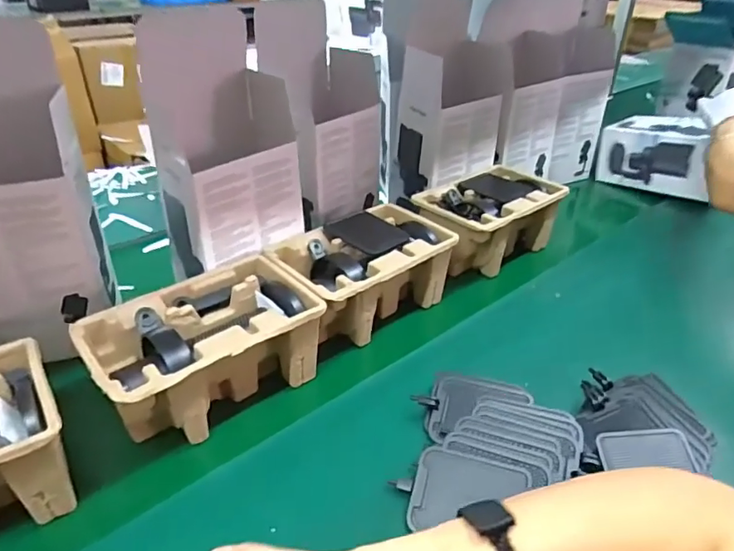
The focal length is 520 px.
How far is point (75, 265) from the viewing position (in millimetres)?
588

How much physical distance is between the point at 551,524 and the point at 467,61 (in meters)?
0.80

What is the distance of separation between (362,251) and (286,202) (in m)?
0.12

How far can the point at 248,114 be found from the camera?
2.315 ft

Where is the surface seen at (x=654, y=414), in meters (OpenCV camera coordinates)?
(0.287, 0.139, 0.517)

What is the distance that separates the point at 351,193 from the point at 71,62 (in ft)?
4.79

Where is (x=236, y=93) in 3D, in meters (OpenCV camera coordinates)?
(-0.173, -0.240, 0.684)

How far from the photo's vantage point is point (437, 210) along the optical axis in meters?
0.76

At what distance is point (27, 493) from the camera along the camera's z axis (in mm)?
427

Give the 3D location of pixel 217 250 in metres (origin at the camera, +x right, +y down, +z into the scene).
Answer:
(-0.176, -0.030, 0.612)

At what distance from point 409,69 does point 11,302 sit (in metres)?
0.63

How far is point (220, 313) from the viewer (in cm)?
59.6

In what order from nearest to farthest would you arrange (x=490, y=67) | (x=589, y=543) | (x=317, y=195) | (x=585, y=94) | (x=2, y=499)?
(x=589, y=543) → (x=2, y=499) → (x=317, y=195) → (x=490, y=67) → (x=585, y=94)

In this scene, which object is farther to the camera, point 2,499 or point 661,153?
point 661,153

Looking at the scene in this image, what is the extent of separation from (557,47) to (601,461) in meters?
0.86

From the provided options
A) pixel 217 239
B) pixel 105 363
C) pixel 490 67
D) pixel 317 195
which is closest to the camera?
pixel 105 363

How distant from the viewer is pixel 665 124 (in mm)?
1096

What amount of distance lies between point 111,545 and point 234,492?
11.7cm

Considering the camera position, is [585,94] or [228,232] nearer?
[228,232]

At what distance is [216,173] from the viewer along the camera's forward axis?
571mm

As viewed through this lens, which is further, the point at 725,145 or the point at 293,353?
the point at 725,145

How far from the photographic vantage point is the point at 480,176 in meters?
0.89

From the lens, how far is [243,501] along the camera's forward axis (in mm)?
535
